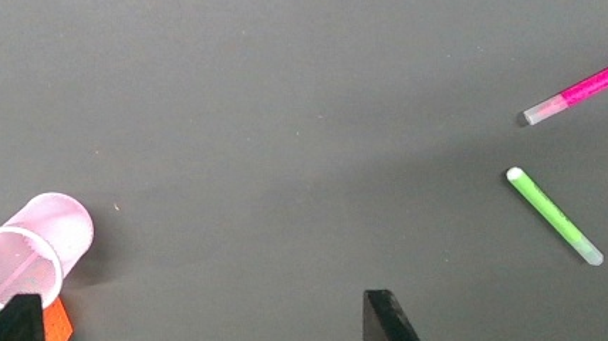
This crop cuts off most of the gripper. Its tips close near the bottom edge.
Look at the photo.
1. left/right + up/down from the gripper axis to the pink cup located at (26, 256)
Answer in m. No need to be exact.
0.21 m left, then 0.11 m down.
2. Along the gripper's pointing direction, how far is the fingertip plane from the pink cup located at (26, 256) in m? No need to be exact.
0.38 m.
